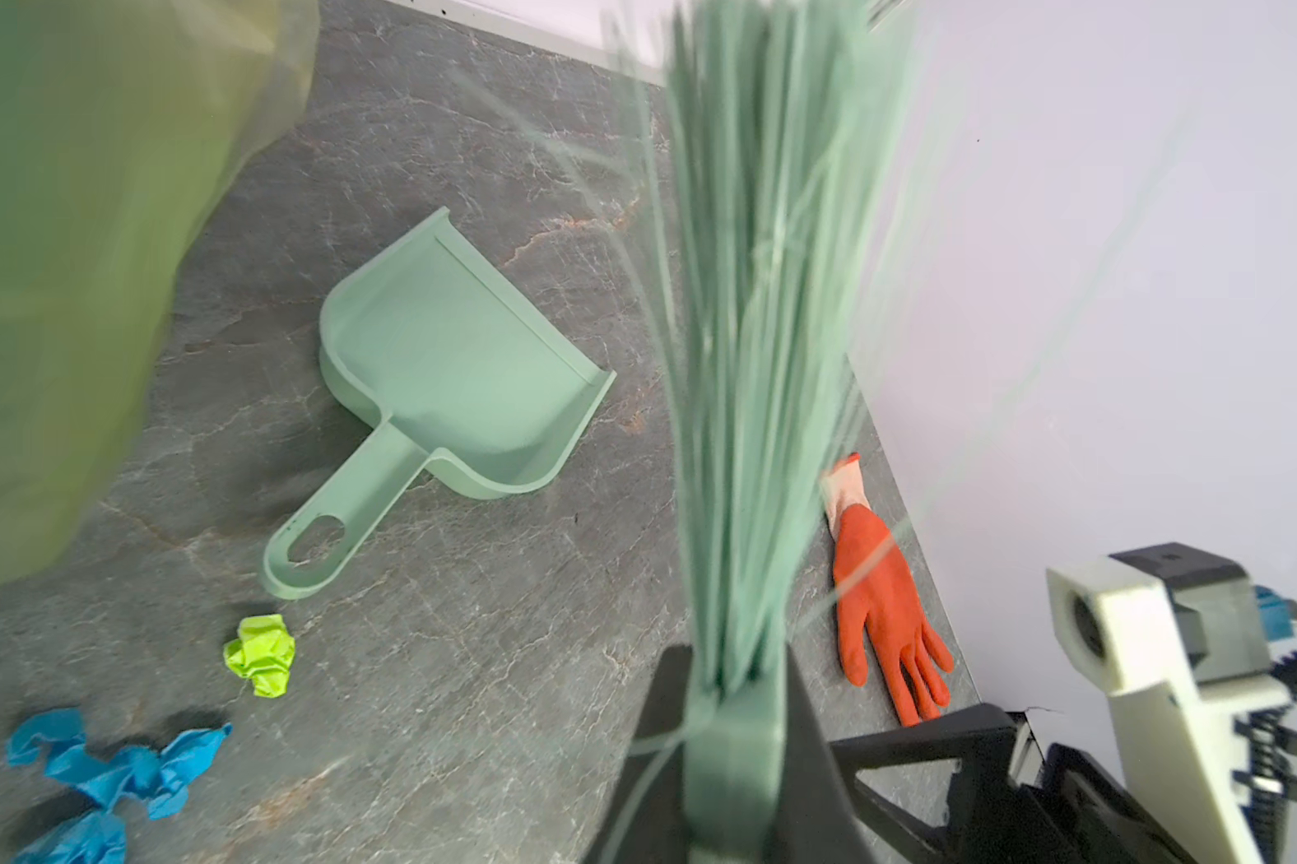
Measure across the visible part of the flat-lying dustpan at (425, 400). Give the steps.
Real size ≈ 19.7 cm
Edge pixels: (260, 569), (526, 298)
Apparent size = √((526 - 260)² + (569 - 298)²) = 380 px
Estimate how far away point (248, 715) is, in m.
0.219
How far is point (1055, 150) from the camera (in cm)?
52.3
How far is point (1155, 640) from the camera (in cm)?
16.3
